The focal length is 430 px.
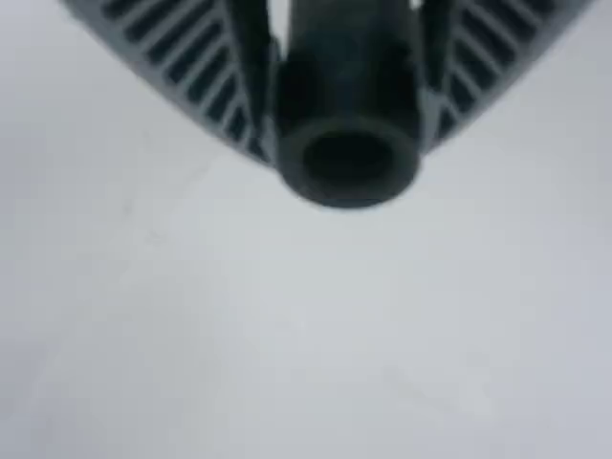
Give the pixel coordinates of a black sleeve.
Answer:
(349, 163)

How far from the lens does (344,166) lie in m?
0.086
